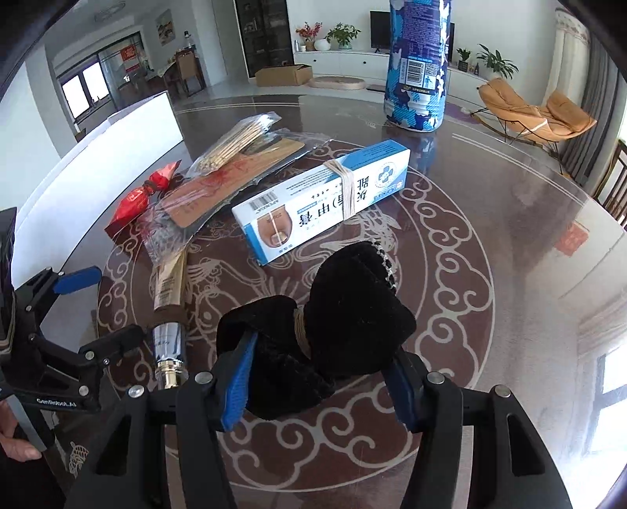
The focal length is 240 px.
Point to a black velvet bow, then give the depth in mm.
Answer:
[345, 313], 92 mm

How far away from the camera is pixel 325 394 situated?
99 millimetres

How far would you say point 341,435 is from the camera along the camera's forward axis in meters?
0.10

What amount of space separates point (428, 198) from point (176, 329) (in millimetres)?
223

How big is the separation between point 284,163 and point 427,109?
0.20m

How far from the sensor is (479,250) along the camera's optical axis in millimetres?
161

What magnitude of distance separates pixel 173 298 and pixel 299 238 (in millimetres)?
98

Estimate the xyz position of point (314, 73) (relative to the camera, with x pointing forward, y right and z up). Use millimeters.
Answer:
(2201, -39, 2344)

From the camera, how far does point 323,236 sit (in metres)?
0.18

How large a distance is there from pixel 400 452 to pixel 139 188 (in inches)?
13.13

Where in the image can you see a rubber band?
(348, 190)

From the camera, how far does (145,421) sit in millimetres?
48

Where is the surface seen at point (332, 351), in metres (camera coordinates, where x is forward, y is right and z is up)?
(0.093, 0.006, -0.033)

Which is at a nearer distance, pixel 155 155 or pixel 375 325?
pixel 375 325

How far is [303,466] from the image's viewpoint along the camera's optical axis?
0.310ft

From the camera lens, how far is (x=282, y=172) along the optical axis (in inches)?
9.07

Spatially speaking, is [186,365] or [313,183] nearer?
[186,365]

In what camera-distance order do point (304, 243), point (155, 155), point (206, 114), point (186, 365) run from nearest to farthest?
1. point (186, 365)
2. point (304, 243)
3. point (155, 155)
4. point (206, 114)

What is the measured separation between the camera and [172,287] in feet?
0.49
